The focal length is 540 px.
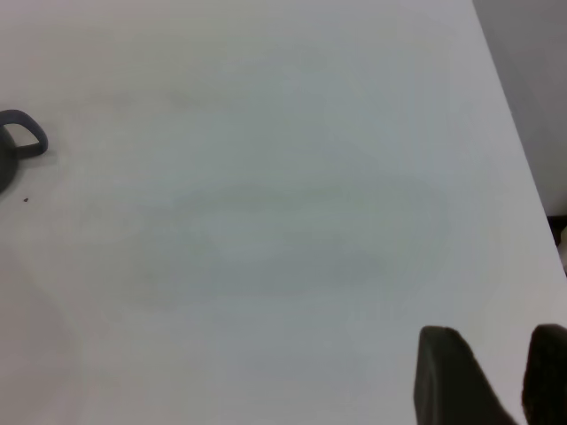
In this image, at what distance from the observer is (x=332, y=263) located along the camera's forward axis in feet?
1.734

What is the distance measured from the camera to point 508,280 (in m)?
0.529

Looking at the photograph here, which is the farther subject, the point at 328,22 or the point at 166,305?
the point at 328,22

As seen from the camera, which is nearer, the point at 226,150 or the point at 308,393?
the point at 308,393

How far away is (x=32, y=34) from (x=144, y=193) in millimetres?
284

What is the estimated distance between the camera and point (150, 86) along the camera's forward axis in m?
0.637

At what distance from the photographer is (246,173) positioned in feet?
1.901

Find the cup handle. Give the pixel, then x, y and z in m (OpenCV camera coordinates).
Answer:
[22,142], at (-0.274, -0.080, 0.582)

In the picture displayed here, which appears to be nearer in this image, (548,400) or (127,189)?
(548,400)

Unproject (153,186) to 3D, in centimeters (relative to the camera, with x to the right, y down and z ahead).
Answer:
(-13.1, -3.2, 56.5)

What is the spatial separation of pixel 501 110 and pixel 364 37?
194 millimetres

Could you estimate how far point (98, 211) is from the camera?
21.50 inches

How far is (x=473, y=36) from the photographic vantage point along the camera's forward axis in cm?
70.8

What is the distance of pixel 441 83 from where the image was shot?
0.662m

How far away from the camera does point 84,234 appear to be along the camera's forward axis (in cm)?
53.2

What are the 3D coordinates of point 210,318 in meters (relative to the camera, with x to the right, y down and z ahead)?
(-0.062, 0.093, 0.494)

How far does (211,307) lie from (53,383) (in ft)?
0.476

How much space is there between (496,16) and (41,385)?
0.836 m
